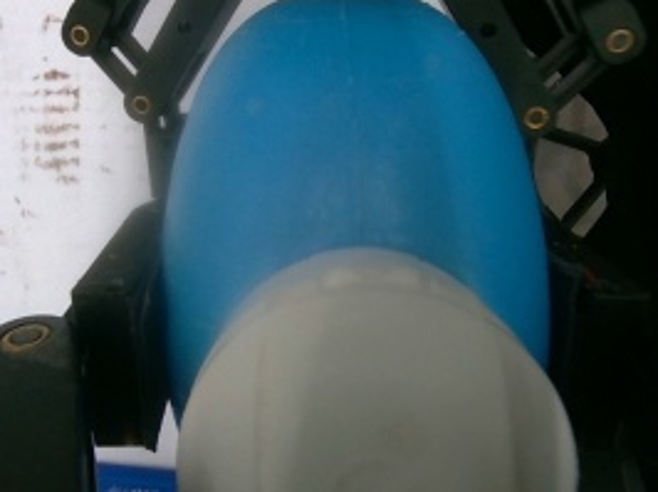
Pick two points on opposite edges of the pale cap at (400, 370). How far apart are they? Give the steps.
Actual span ~ 3.5 cm
Opposite edges: (199, 370), (542, 370)
Span in the image = 542 - 199 = 343 px
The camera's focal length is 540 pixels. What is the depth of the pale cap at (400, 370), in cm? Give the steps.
Distance = focal length * actual span / span in the image = 540 * 3.5 / 343 = 5.5 cm
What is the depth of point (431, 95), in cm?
7.0
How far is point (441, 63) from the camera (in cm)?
7.2
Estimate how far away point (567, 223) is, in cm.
87.8
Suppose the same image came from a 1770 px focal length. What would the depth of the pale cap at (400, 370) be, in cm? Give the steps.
Distance = focal length * actual span / span in the image = 1770 * 3.5 / 343 = 18.1 cm
